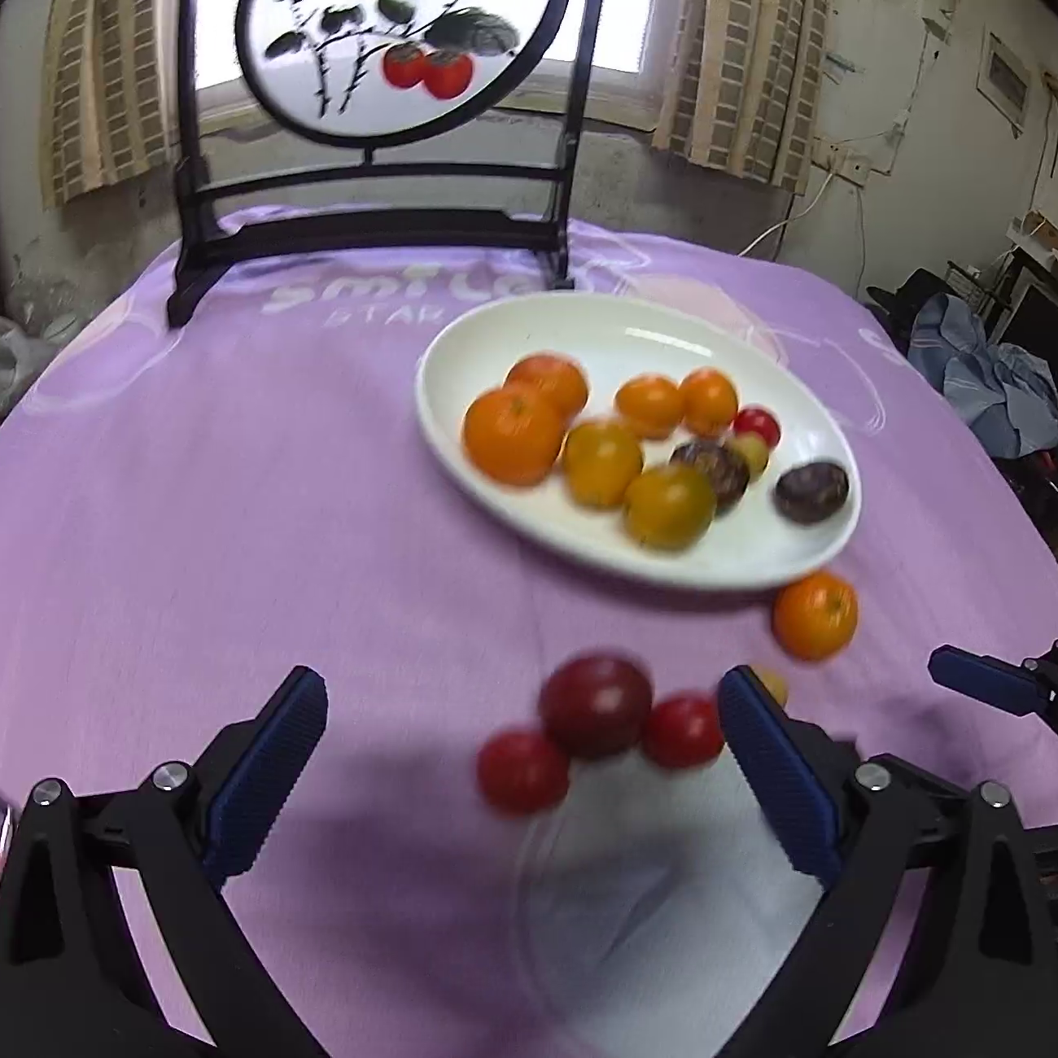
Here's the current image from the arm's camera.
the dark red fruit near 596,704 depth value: 15 cm
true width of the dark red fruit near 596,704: 4 cm
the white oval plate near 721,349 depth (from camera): 33 cm
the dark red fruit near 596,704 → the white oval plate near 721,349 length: 29 cm
